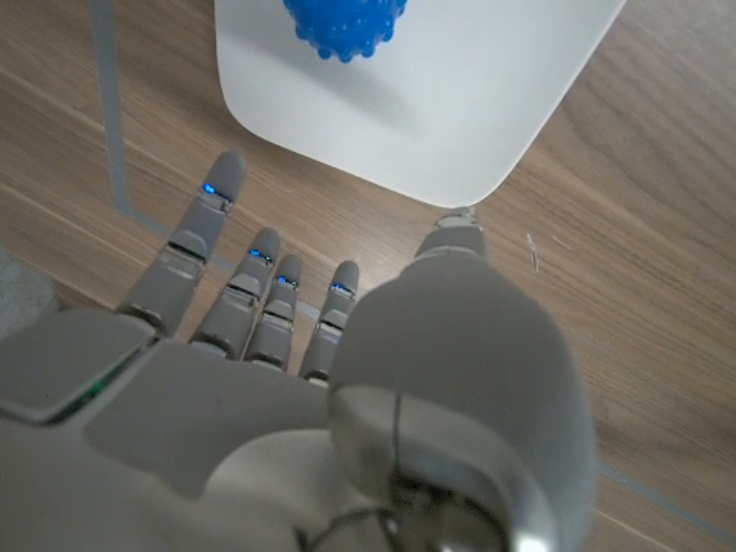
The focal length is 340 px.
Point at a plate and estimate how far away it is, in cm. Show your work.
Location: (457, 108)
Edge pixels: (226, 103), (558, 103)
Apparent size = 558 - 226 = 332 px
Actual size ~ 20.8 cm
Distance = focal length * actual size / apparent size = 340 * 20.8 / 332 = 21.3 cm
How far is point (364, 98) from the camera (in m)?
0.218
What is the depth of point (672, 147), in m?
0.202
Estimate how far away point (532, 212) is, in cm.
25.2
